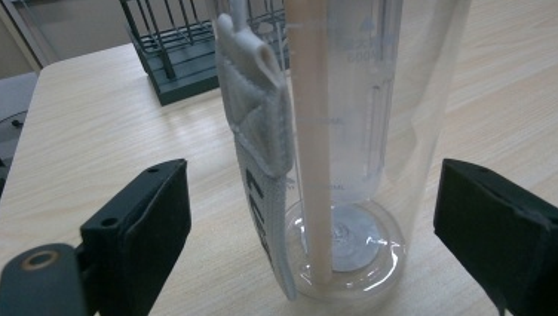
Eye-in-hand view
Distance from camera: which is greater, the surface at 350,279 or the white strap? Tell me briefly.

The surface at 350,279 sits farther back.

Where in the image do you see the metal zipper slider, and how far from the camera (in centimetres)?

The camera can't see the metal zipper slider from here.

